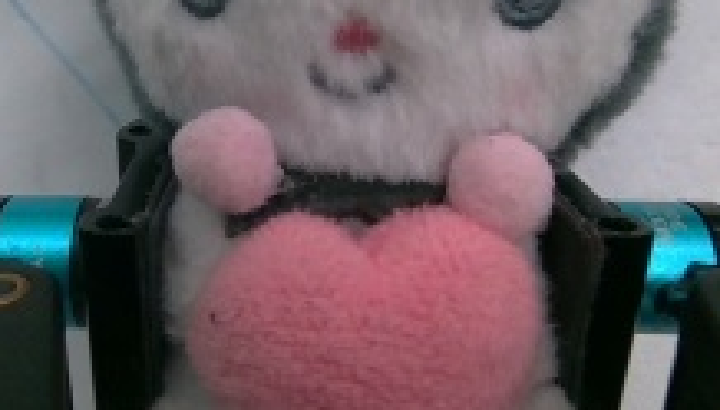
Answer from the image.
Would you say the plush at (374, 67) lies more than 13 centimeters from where the camera is?
A. Yes
B. No
-> B.
closer one? the spot at (622, 190) / the spot at (526, 365)
A. the spot at (622, 190)
B. the spot at (526, 365)
-> B.
Compare the depth of the spot at (176, 44) and the spot at (662, 259); which is closer to the camera?
A. the spot at (176, 44)
B. the spot at (662, 259)
-> A.
Say how far the plush at (374, 67) is from the spot at (526, 365).
A. 4 centimeters
B. 3 centimeters
-> B.
Does the spot at (427, 24) lie beyond 10 centimeters of the camera?
A. No
B. Yes
-> A.
